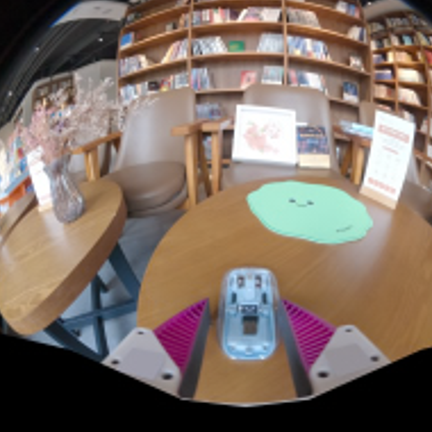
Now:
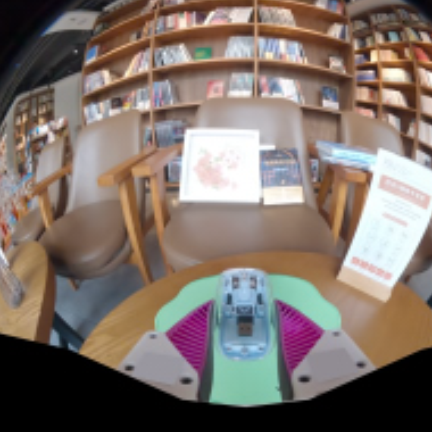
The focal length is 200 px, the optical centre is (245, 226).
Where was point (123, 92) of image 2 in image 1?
[160, 76]
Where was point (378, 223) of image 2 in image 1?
[381, 153]
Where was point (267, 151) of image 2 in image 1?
[301, 126]
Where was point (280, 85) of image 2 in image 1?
[307, 78]
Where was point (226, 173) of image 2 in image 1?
[269, 141]
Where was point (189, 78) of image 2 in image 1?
[224, 67]
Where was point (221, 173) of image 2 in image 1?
[265, 141]
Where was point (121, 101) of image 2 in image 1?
[158, 84]
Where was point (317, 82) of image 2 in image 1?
[339, 78]
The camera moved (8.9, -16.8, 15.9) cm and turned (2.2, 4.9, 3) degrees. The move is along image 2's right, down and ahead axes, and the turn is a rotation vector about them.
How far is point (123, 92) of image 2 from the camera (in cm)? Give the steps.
Same point in image 1: (160, 76)
Lens distortion: too large to triangulate
Depth ≈ 136.4 cm
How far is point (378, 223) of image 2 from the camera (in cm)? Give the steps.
Same point in image 1: (381, 153)
Lens distortion: too large to triangulate
Depth ≈ 23.5 cm
